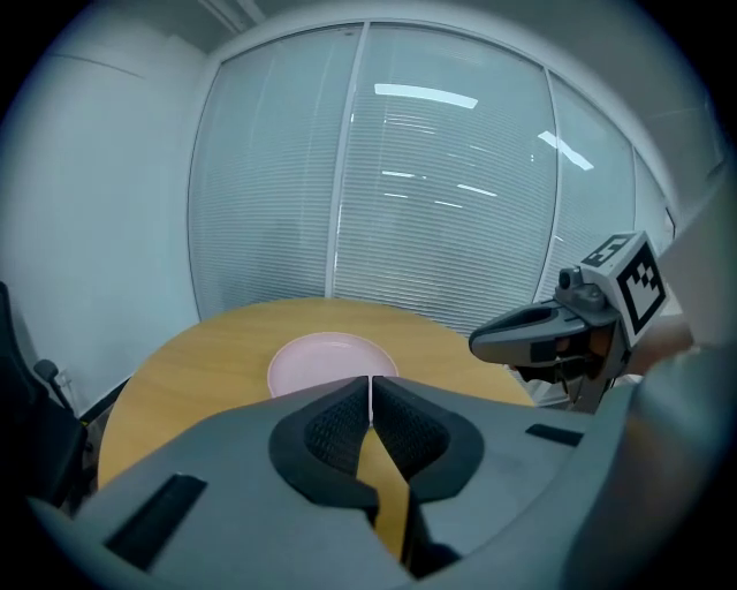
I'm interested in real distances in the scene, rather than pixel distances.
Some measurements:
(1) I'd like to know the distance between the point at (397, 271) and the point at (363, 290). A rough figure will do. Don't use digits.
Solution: Twenty centimetres.
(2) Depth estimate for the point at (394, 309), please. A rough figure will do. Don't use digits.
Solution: Eighty centimetres.
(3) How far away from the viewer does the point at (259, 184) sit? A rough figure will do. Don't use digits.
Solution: Seventy-nine centimetres.
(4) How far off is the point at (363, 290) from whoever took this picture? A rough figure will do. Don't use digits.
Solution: Eighty-nine centimetres.
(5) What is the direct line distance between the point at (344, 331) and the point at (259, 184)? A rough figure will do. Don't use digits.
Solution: Ninety-four centimetres.
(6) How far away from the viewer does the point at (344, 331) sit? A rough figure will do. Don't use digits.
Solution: Fifty-seven centimetres.
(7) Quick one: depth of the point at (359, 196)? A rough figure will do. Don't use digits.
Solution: Seventy-seven centimetres.
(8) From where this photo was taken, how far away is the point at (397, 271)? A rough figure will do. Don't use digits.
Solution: Eighty-five centimetres.
